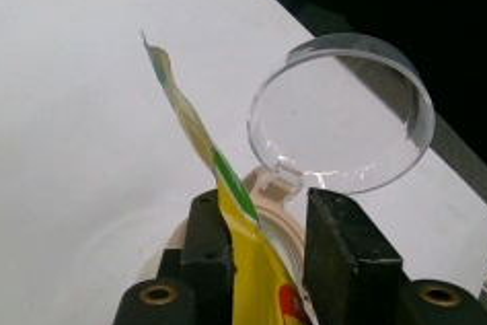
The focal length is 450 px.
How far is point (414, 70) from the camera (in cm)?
16.9
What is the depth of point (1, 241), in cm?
26.4
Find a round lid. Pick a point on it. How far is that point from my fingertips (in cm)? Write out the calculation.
Where the fingertips would meet: at (266, 245), depth ≈ 11.2 cm
Round lid: at (342, 112), depth ≈ 20.2 cm
Forward = object depth − fingertip depth = 20.2 − 11.2 = 9.0 cm
Right of the fingertips ≈ 4.3 cm
Down from the fingertips ≈ -5.5 cm
Distance = √(forward² + right² + down²) = √(9.0² + 4.3² + (-5.5)²) = 11.4 cm
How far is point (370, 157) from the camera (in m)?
0.212
